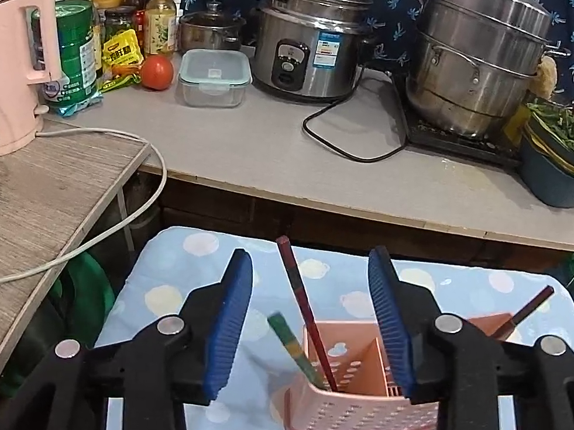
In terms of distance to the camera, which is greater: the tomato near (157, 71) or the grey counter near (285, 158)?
tomato
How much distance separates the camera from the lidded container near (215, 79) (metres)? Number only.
0.671
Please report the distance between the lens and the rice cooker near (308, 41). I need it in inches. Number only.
27.5
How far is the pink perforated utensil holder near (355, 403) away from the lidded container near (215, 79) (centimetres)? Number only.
60.8
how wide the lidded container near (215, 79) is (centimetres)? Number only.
14.2
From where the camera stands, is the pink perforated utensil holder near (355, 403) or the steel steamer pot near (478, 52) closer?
pink perforated utensil holder
